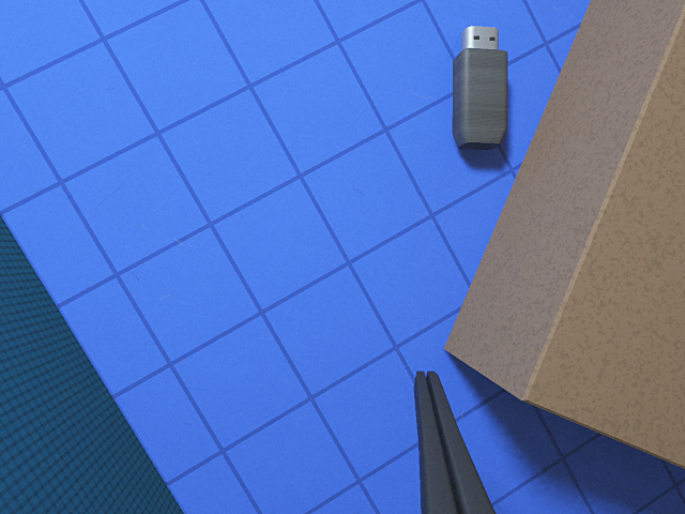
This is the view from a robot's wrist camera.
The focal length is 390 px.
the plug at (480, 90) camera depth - 15.2 centimeters
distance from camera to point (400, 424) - 16.3 centimeters
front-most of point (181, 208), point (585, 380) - Point (585, 380)
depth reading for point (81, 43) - 14.8 centimeters
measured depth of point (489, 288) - 14.8 centimeters
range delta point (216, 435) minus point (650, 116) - 4.6 centimeters
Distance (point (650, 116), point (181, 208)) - 15.7 centimeters
